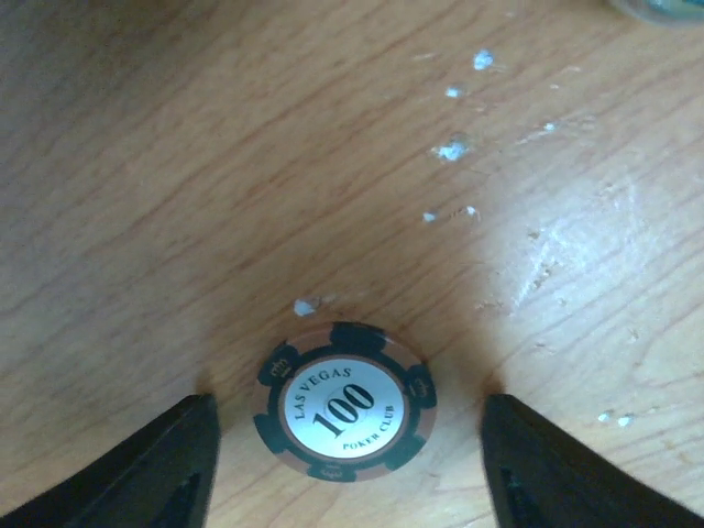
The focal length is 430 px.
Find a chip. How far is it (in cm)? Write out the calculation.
Position in the image: (345, 400)
Edges: (253, 402), (436, 402)
Size in the image = 436 - 253 = 183 px
Real size: about 3.9 cm
Depth = focal length * real size / size in the image = 430 * 3.9 / 183 = 9.2 cm
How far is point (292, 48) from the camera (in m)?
0.072
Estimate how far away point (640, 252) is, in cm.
8.3
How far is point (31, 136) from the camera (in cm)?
7.7
